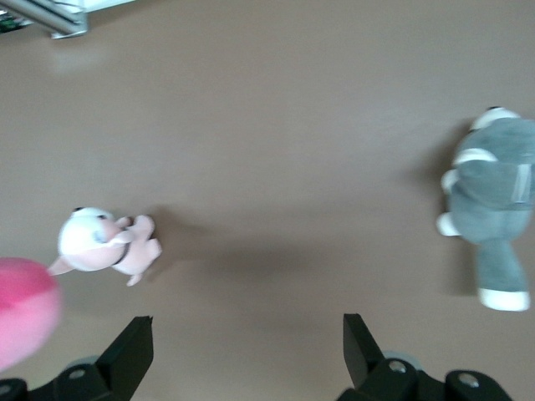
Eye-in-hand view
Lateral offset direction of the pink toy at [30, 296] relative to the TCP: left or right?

left

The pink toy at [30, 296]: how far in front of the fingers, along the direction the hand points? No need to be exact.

0.13m

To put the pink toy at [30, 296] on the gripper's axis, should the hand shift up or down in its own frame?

down

